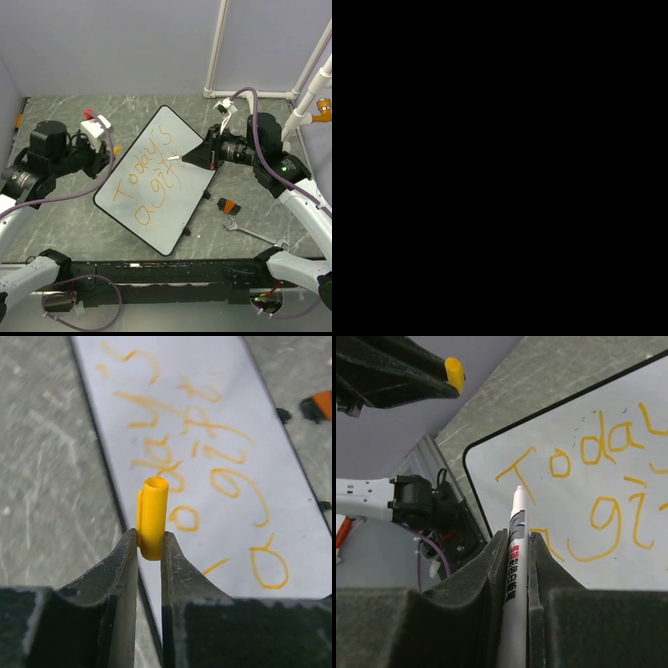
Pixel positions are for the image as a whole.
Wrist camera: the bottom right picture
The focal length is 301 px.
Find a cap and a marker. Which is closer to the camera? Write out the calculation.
Cap: pixel (453, 369), depth ~ 25.1 cm
Marker: pixel (517, 519), depth ~ 15.2 cm
Compare the depths: 15.2 < 25.1
Closer: marker
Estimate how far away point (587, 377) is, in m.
0.572
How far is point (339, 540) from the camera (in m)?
0.862
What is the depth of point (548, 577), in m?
0.089
